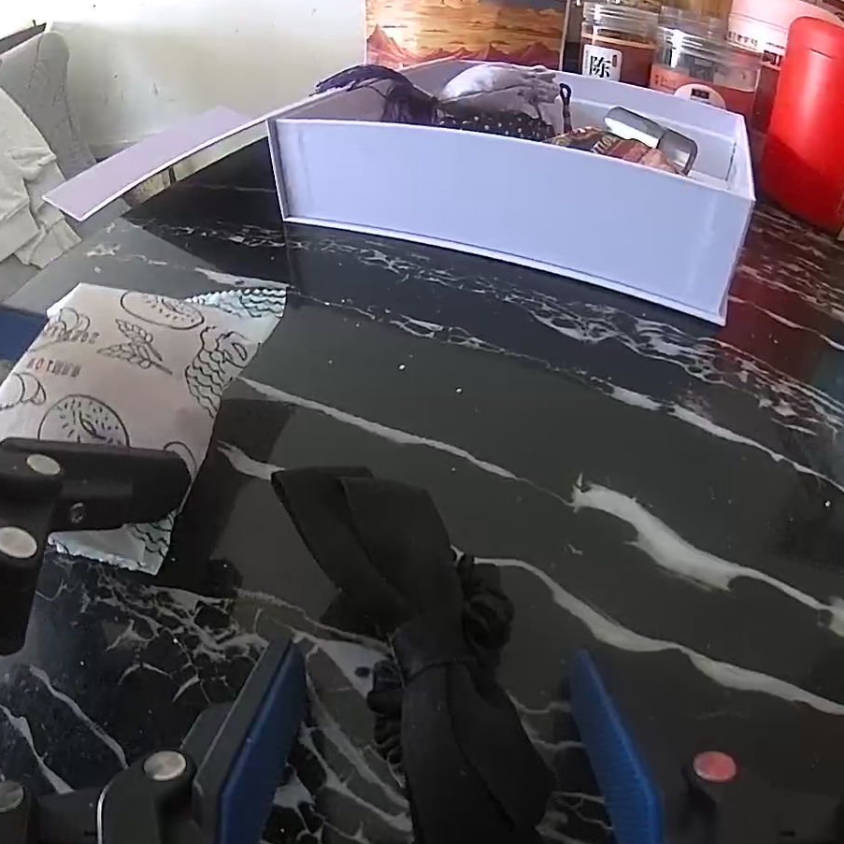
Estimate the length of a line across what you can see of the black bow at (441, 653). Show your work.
Physical size ≈ 3.3 cm
Edges: (372, 681), (509, 627)
Size in the image = √((509 − 372)² + (681 − 627)²) = 147 px
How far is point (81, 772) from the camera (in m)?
0.108
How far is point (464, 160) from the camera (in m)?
0.211
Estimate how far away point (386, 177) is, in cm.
23.3
